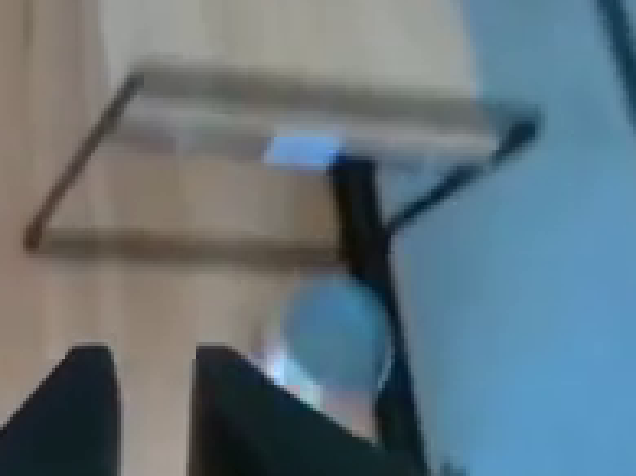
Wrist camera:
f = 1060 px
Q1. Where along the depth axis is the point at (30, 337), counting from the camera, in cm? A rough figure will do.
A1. ~55cm

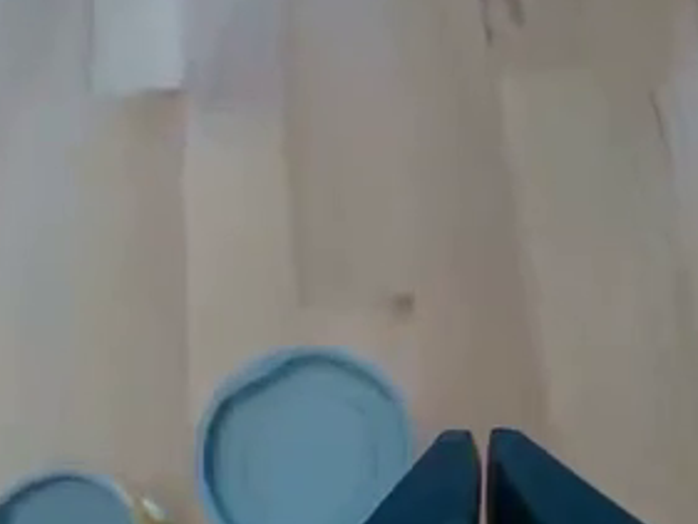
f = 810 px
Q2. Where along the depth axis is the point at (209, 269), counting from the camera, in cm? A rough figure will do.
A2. ~35cm

